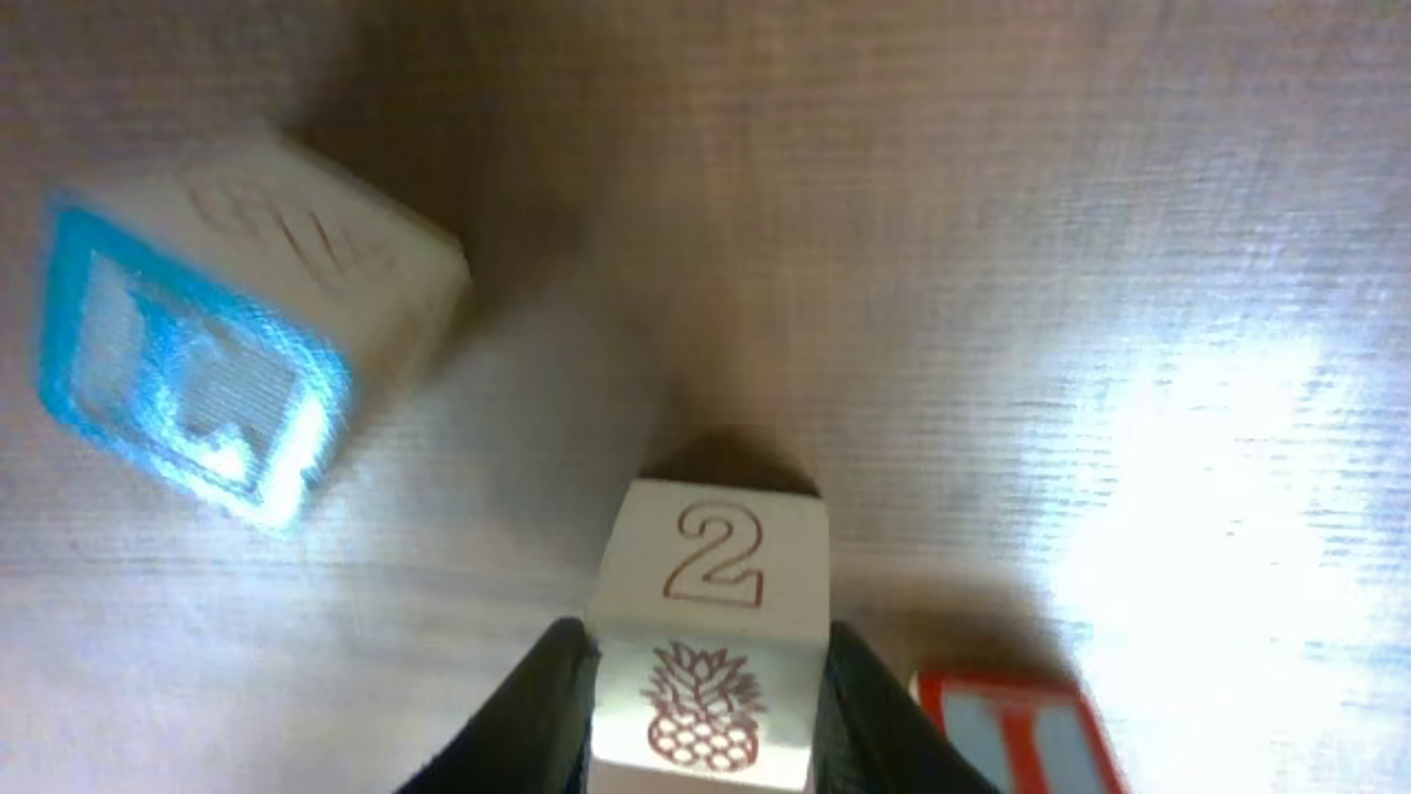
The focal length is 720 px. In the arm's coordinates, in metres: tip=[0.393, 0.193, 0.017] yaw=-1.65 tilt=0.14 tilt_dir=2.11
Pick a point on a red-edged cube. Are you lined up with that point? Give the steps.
Red-edged cube: at (1017, 724)
Spot straight below the gripper: (697, 657)
Gap right in the picture ≈ 0.051 m
Gap up in the picture ≈ -0.029 m
Picture right, in the arm's axes = (cos(yaw), sin(yaw)) = (cos(-1.65), sin(-1.65)) = (-0.079, -0.997)
Picture up, in the arm's axes = (-sin(yaw), cos(yaw)) = (0.997, -0.079)
Move = gap right * picture right + gap up * picture up = 0.051 * (-0.079, -0.997) + (-0.029) * (0.997, -0.079) = (-0.033, -0.049) m
Goal = tip + move = (0.393, 0.193) + (-0.033, -0.049) = (0.360, 0.144) m
Distance to move = sqrt((-0.033)^2 + (-0.049)^2) = 0.059 m
Lined up (within 0.02 m)? 0.059 >= 0.02, so no
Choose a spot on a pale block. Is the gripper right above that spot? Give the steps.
Pale block: at (256, 290)
Spot straight below the gripper: (697, 657)
Gap right in the picture ≈ -0.044 m
Gap up in the picture ≈ 0.051 m
Picture right, in the arm's axes = (cos(yaw), sin(yaw)) = (cos(-1.65), sin(-1.65)) = (-0.079, -0.997)
Picture up, in the arm's axes = (-sin(yaw), cos(yaw)) = (0.997, -0.079)
Move = gap right * picture right + gap up * picture up = -0.044 * (-0.079, -0.997) + 0.051 * (0.997, -0.079) = (0.054, 0.040) m
Goal = tip + move = (0.393, 0.193) + (0.054, 0.040) = (0.447, 0.233) m
Distance to move = sqrt(0.054^2 + 0.040^2) = 0.067 m
Lined up (within 0.02 m)? 0.067 >= 0.02, so no
